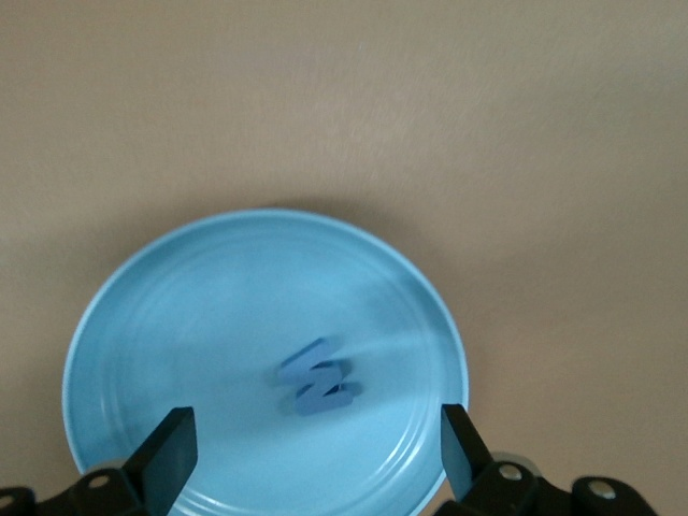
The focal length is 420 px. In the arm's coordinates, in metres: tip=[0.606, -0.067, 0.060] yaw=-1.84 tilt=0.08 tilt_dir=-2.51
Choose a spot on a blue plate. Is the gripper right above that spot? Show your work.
Blue plate: at (195, 325)
Where the gripper would land: (317, 357)
Error right in the picture ≈ -0.061 m
Error up in the picture ≈ 0.019 m
Picture right, in the arm's axes = (cos(yaw), sin(yaw)) = (cos(-1.84), sin(-1.84)) = (-0.266, -0.964)
Picture up, in the arm's axes = (-sin(yaw), cos(yaw)) = (0.964, -0.266)
Move = error right × picture right + error up × picture up = -0.061 × (-0.266, -0.964) + 0.019 × (0.964, -0.266) = (0.035, 0.054) m
Target = tip + move = (0.606, -0.067) + (0.035, 0.054) = (0.641, -0.013) m
Length of the move = √(0.035² + 0.054²) = 0.064 m
Lined up (within 0.02 m)? 0.064 ≥ 0.02, so no
